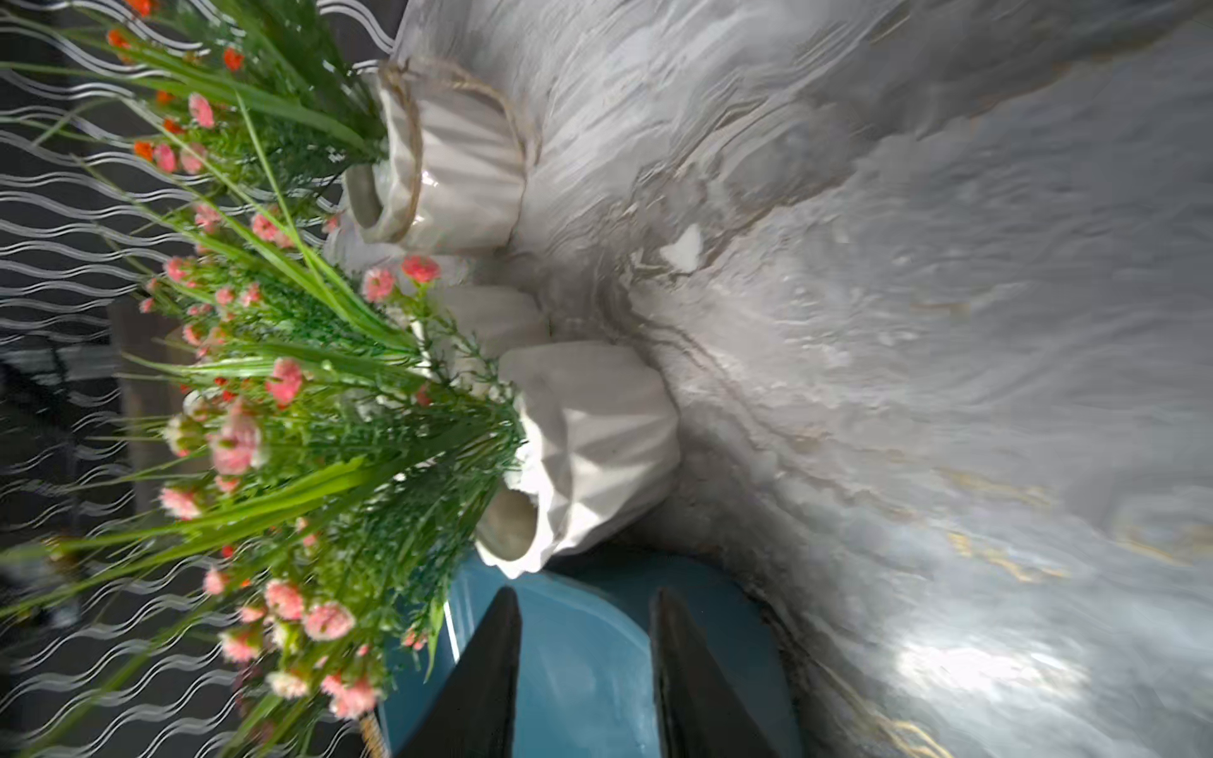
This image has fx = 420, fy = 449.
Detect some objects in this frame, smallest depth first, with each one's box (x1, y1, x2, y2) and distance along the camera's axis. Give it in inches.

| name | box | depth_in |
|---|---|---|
| white ceramic vase | [476, 341, 680, 578] | 6.6 |
| artificial flower bouquet | [0, 0, 387, 211] | 6.7 |
| white ceramic vase | [342, 69, 525, 254] | 9.5 |
| blue plastic container | [380, 549, 803, 758] | 10.7 |

